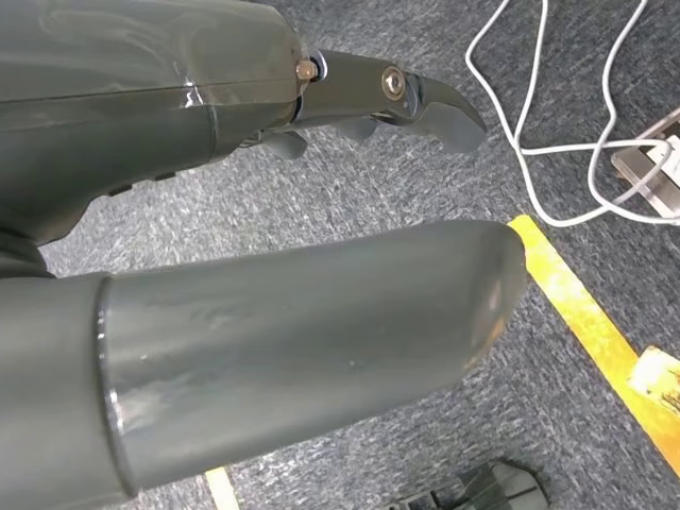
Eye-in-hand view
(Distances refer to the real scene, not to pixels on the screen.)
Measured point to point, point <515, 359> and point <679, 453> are 8in apart.
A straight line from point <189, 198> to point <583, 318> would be 29in long.
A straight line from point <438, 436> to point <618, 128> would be 18in long.
